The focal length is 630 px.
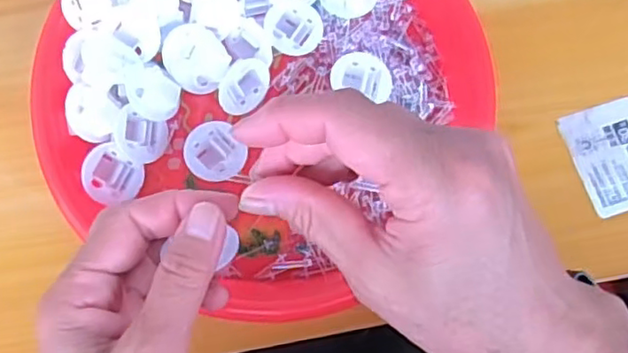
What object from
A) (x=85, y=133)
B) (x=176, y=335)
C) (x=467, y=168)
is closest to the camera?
(x=467, y=168)

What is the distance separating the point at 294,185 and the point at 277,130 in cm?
2.8

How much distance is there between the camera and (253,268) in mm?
332

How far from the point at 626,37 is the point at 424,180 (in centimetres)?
26.9

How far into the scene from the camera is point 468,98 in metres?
0.347

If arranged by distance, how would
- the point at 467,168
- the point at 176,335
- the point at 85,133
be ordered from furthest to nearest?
the point at 85,133, the point at 176,335, the point at 467,168

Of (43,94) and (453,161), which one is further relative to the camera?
(43,94)

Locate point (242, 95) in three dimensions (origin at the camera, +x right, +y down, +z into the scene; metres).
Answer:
(-0.040, -0.045, 0.343)

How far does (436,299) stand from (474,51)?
18.5 cm

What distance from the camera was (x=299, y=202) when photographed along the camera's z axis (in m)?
0.231

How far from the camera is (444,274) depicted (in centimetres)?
20.1

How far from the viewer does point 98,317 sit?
0.226m

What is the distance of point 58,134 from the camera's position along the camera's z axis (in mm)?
316

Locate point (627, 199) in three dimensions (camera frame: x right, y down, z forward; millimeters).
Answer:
(170, 11, 363)

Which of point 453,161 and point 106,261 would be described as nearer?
point 453,161

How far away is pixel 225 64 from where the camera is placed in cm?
33.3

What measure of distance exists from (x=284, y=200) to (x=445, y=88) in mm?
164

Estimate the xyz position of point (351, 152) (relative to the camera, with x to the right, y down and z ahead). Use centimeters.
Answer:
(1.1, -0.8, 20.1)

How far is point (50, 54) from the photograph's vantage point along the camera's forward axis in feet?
1.063

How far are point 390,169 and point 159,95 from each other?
17.8cm

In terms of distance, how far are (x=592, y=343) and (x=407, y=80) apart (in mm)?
176

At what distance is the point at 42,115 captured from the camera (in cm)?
31.6

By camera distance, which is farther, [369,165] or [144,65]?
[144,65]
